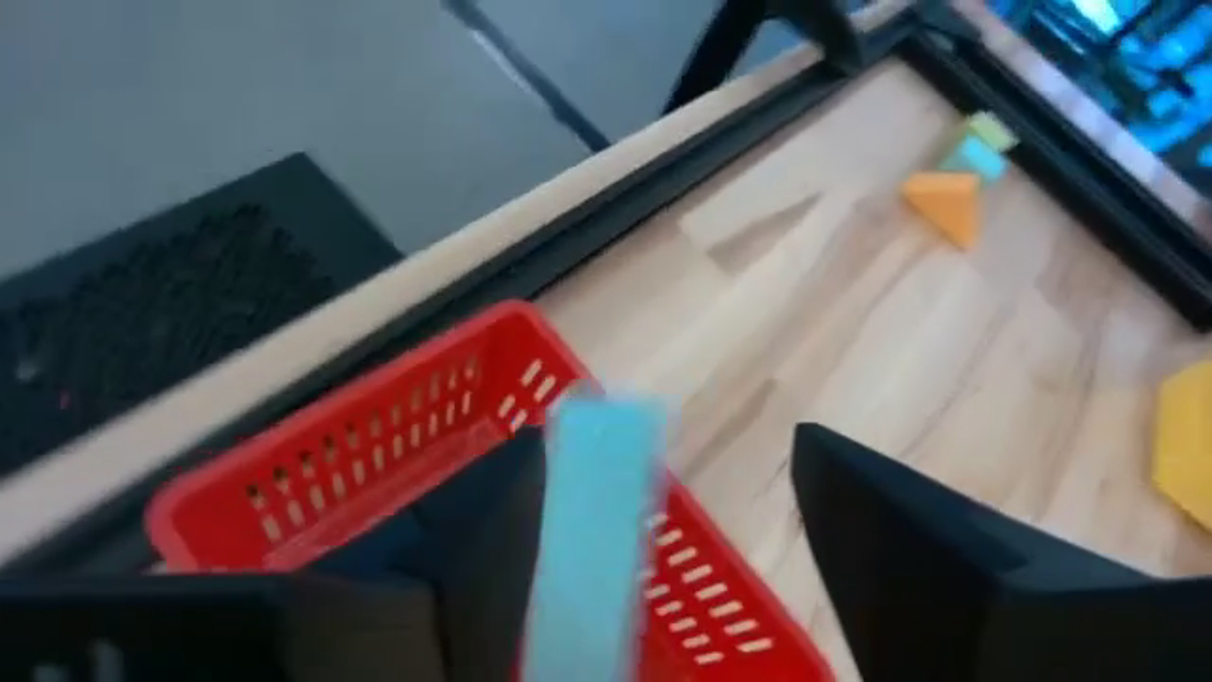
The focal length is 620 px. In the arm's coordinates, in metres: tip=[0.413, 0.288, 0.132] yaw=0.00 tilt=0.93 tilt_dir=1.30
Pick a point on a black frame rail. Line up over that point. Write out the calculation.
Black frame rail: pixel (627, 186)
Going straight down, the gripper lands at: (572, 536)
Gap right in the image ≈ 0.030 m
Gap up in the image ≈ 0.168 m
Image right, in the arm's axes = (cos(yaw), sin(yaw)) = (cos(0.00), sin(0.00)) = (1.000, 0.000)
Image up, in the arm's axes = (-sin(yaw), cos(yaw)) = (0.000, 1.000)
Move = gap right * image right + gap up * image up = 0.030 * (1.000, 0.000) + 0.168 * (0.000, 1.000) = (0.030, 0.168) m
New position = tip + move = (0.413, 0.288) + (0.030, 0.168) = (0.443, 0.456) m
Length of the move = sqrt(0.030^2 + 0.168^2) = 0.171 m
Lined up already (within 0.02 m)? 0.171 >= 0.02, so no
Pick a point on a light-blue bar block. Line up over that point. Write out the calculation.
Light-blue bar block: pixel (597, 521)
Going straight down, the gripper lands at: (572, 536)
Gap right in the image ≈ 0.006 m
Gap up in the image ≈ 0.004 m
Image right, in the arm's axes = (cos(yaw), sin(yaw)) = (cos(0.00), sin(0.00)) = (1.000, 0.000)
Image up, in the arm's axes = (-sin(yaw), cos(yaw)) = (0.000, 1.000)
Move = gap right * image right + gap up * image up = 0.006 * (1.000, 0.000) + 0.004 * (0.000, 1.000) = (0.006, 0.004) m
New position = tip + move = (0.413, 0.288) + (0.006, 0.004) = (0.419, 0.292) m
Length of the move = sqrt(0.006^2 + 0.004^2) = 0.007 m
Lined up already (within 0.02 m)? 0.007 < 0.02, so yes
